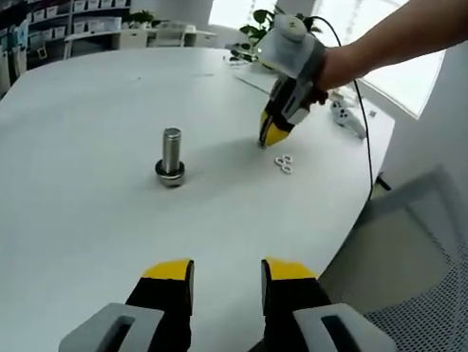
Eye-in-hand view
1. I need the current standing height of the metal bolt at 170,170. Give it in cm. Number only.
6.8
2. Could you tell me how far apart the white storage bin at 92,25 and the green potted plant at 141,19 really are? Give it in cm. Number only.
215.7
